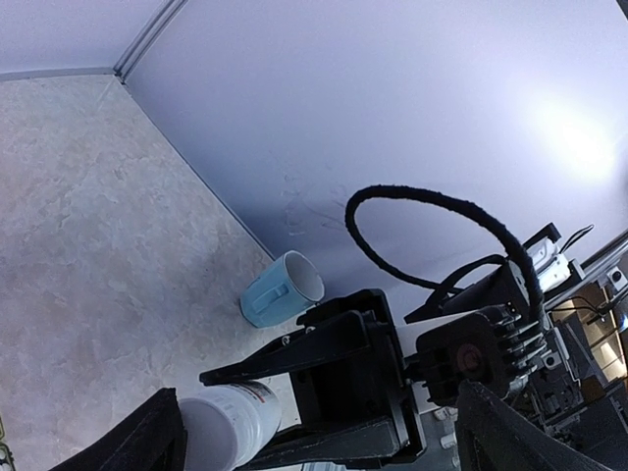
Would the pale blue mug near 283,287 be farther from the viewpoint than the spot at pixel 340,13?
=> No
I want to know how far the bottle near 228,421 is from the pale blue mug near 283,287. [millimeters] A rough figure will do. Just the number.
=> 363
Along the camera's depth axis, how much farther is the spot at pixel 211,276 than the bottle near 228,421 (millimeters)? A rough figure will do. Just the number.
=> 411
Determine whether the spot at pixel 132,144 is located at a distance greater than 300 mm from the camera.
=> Yes
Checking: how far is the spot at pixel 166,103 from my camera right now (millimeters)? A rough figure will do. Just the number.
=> 670
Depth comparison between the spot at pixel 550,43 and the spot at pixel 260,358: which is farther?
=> spot at pixel 550,43
